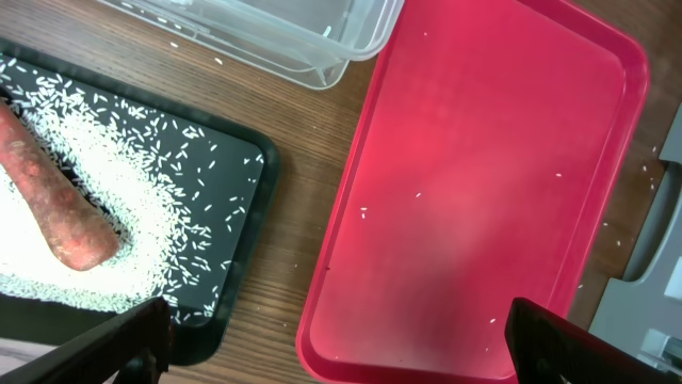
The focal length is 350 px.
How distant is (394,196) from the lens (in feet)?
1.067

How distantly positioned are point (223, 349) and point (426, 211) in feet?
0.743

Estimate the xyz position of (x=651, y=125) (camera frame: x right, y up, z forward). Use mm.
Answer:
(362, 79, 399)

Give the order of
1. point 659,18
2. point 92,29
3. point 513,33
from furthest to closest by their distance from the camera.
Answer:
point 659,18 → point 513,33 → point 92,29

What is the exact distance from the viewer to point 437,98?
1.055ft

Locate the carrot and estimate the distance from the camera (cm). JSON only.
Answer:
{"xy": [53, 203], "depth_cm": 22.9}

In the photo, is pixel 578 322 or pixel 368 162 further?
pixel 578 322

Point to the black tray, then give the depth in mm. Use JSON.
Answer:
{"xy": [255, 205], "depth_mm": 292}

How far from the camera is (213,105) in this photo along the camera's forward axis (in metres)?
0.276

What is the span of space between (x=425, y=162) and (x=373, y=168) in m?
0.052

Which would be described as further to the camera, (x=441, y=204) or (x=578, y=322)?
(x=578, y=322)

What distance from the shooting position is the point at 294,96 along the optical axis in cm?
29.1

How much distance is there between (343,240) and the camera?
0.319m

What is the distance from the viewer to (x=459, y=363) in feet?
1.234

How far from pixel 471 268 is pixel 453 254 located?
0.093 feet

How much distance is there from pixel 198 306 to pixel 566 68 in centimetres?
42.4

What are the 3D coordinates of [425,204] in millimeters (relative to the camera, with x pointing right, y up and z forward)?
(81, -11, 334)

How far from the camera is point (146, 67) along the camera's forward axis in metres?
0.260

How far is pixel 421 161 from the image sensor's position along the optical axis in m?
0.327
